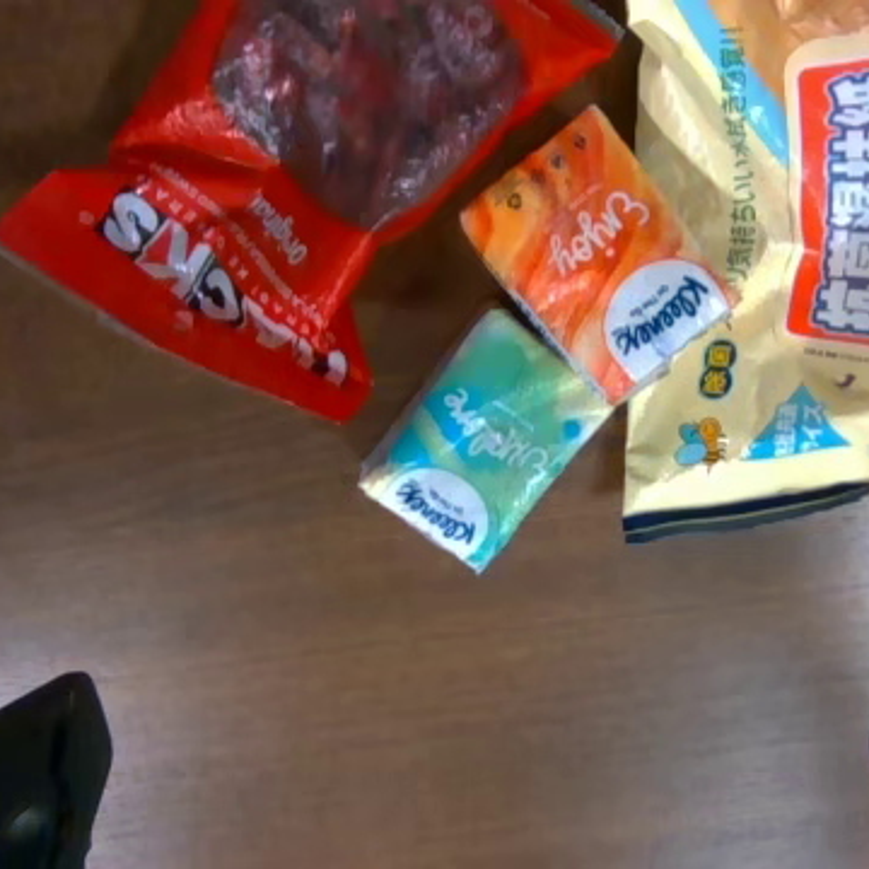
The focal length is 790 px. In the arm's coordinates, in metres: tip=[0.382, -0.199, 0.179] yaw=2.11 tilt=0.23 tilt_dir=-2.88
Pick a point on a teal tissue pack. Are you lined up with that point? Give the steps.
Teal tissue pack: at (476, 435)
Going straight down, the gripper lands at: (462, 426)
Error right in the image: about 0.005 m
Error up in the image: about -0.003 m
Image right, in the arm's axes = (cos(yaw), sin(yaw)) = (cos(2.11), sin(2.11)) = (-0.513, 0.858)
Image up, in the arm's axes = (-sin(yaw), cos(yaw)) = (-0.858, -0.513)
Move = error right * image right + error up * image up = 0.005 * (-0.513, 0.858) + (-0.003) * (-0.858, -0.513) = (0.000, 0.006) m
Target = tip + move = (0.382, -0.199) + (0.000, 0.006) = (0.382, -0.193) m
Length of the move = sqrt(0.000^2 + 0.006^2) = 0.006 m
Lined up (within 0.02 m)? 0.006 < 0.02, so yes
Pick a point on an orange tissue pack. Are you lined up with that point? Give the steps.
Orange tissue pack: at (595, 242)
Going straight down, the gripper lands at: (462, 426)
Error right in the image: about 0.037 m
Error up in the image: about 0.057 m
Image right, in the arm's axes = (cos(yaw), sin(yaw)) = (cos(2.11), sin(2.11)) = (-0.513, 0.858)
Image up, in the arm's axes = (-sin(yaw), cos(yaw)) = (-0.858, -0.513)
Move = error right * image right + error up * image up = 0.037 * (-0.513, 0.858) + 0.057 * (-0.858, -0.513) = (-0.068, 0.003) m
Target = tip + move = (0.382, -0.199) + (-0.068, 0.003) = (0.314, -0.196) m
Length of the move = sqrt((-0.068)^2 + 0.003^2) = 0.068 m
Lined up (within 0.02 m)? 0.068 >= 0.02, so no
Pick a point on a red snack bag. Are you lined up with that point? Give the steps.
Red snack bag: at (302, 167)
Going straight down, the gripper lands at: (462, 426)
Error right in the image: about -0.046 m
Error up in the image: about 0.077 m
Image right, in the arm's axes = (cos(yaw), sin(yaw)) = (cos(2.11), sin(2.11)) = (-0.513, 0.858)
Image up, in the arm's axes = (-sin(yaw), cos(yaw)) = (-0.858, -0.513)
Move = error right * image right + error up * image up = -0.046 * (-0.513, 0.858) + 0.077 * (-0.858, -0.513) = (-0.042, -0.079) m
Target = tip + move = (0.382, -0.199) + (-0.042, -0.079) = (0.340, -0.278) m
Length of the move = sqrt((-0.042)^2 + (-0.079)^2) = 0.089 m
Lined up (within 0.02 m)? 0.089 >= 0.02, so no
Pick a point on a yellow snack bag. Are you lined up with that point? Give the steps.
Yellow snack bag: at (846, 266)
Going straight down, the gripper lands at: (462, 426)
Error right in the image: about 0.119 m
Error up in the image: about 0.051 m
Image right, in the arm's axes = (cos(yaw), sin(yaw)) = (cos(2.11), sin(2.11)) = (-0.513, 0.858)
Image up, in the arm's axes = (-sin(yaw), cos(yaw)) = (-0.858, -0.513)
Move = error right * image right + error up * image up = 0.119 * (-0.513, 0.858) + 0.051 * (-0.858, -0.513) = (-0.105, 0.076) m
Target = tip + move = (0.382, -0.199) + (-0.105, 0.076) = (0.277, -0.123) m
Length of the move = sqrt((-0.105)^2 + 0.076^2) = 0.130 m
Lined up (within 0.02 m)? 0.130 >= 0.02, so no
